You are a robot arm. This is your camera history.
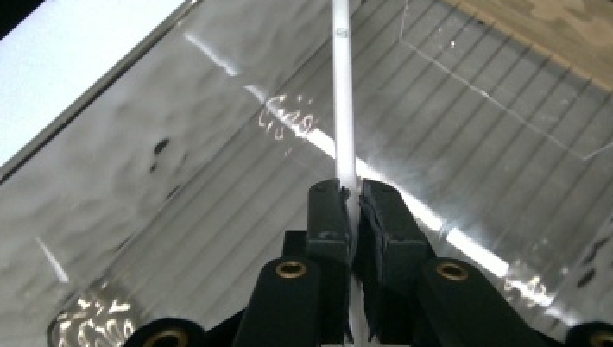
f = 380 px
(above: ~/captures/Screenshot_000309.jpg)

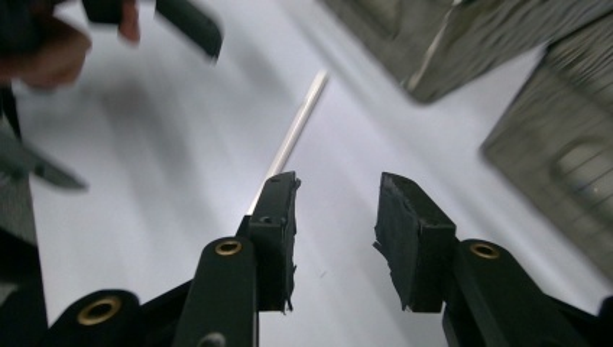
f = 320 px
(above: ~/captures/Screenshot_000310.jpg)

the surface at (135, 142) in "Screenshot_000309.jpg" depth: 5.2 in.
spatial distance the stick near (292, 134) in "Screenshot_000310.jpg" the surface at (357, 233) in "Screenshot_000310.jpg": 3.1 in.
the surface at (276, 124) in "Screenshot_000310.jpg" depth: 8.6 in.
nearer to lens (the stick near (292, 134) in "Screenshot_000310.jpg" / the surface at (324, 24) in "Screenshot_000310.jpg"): The stick near (292, 134) in "Screenshot_000310.jpg".
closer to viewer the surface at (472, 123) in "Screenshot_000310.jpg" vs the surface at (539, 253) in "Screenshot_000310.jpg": The surface at (539, 253) in "Screenshot_000310.jpg".
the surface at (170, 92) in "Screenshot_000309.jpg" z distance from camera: 5.1 in.
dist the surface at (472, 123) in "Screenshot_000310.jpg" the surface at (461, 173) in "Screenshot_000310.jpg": 1.4 in.
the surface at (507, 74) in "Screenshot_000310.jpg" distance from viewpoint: 8.4 in.
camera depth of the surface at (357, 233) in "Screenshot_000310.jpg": 7.0 in.
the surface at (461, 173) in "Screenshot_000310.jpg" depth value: 7.3 in.
